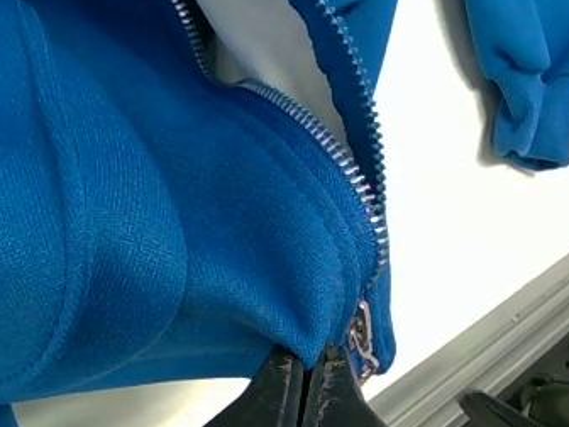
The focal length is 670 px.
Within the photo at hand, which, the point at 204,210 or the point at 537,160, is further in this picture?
the point at 537,160

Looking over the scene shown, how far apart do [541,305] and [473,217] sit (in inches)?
4.26

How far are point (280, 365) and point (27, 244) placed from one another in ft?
0.181

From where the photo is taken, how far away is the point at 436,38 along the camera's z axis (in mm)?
420

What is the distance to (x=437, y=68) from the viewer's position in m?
0.421

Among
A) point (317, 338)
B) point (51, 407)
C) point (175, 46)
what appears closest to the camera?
point (317, 338)

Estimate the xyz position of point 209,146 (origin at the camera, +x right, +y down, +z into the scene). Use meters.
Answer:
(-0.017, -0.015, 0.161)

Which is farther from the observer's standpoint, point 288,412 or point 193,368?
point 193,368

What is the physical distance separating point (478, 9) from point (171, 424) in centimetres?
29.5

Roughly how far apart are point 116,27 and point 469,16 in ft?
0.919

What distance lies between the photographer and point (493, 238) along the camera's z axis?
0.453 meters

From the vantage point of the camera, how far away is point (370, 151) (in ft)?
0.504

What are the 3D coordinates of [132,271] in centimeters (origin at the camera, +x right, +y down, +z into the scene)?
(-3.1, 1.2, 13.8)

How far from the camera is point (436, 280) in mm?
415

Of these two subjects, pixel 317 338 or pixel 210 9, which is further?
pixel 210 9

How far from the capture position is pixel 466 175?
0.436 meters

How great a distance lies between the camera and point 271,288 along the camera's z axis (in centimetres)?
13.5

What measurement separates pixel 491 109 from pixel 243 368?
35.8 cm

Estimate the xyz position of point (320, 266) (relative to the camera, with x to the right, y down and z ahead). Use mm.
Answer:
(8, 11, 135)

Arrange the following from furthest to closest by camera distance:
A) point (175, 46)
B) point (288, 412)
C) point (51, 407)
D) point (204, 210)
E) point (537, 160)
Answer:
point (537, 160) → point (51, 407) → point (175, 46) → point (204, 210) → point (288, 412)

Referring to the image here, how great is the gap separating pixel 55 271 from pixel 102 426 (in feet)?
0.567

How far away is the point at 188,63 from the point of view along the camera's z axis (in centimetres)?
17.8

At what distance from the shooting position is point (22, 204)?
140 mm
